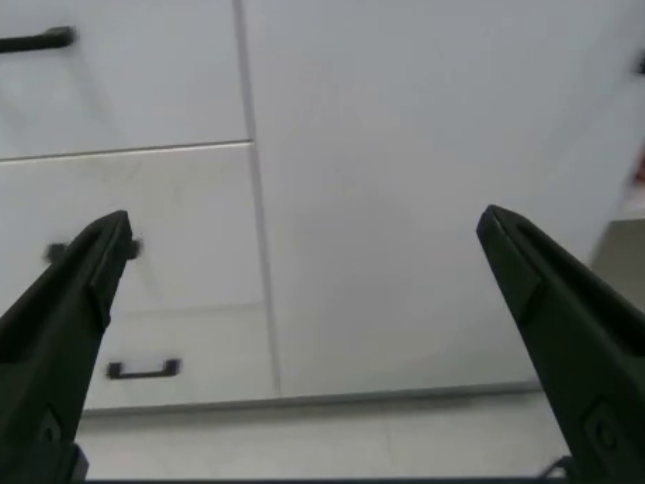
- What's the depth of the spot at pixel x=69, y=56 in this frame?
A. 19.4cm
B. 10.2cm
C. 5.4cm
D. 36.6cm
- D. 36.6cm
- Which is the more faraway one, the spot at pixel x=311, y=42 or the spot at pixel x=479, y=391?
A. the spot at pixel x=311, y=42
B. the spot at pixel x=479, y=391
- B. the spot at pixel x=479, y=391
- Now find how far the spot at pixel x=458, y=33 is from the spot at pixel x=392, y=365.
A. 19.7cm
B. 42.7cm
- B. 42.7cm
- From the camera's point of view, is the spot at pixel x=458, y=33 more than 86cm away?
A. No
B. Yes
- A. No
